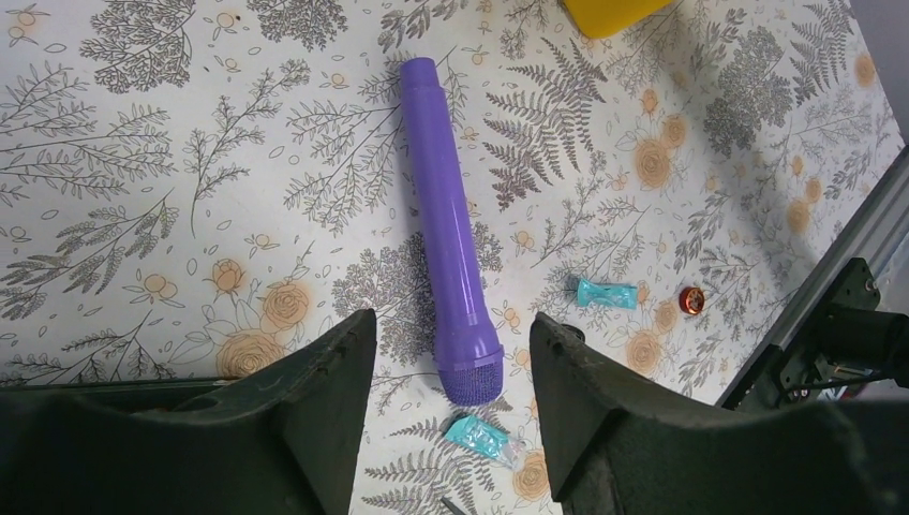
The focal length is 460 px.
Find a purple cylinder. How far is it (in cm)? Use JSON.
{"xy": [468, 349], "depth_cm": 30.0}
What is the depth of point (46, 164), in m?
0.246
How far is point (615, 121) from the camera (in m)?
0.400
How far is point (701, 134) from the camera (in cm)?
44.2
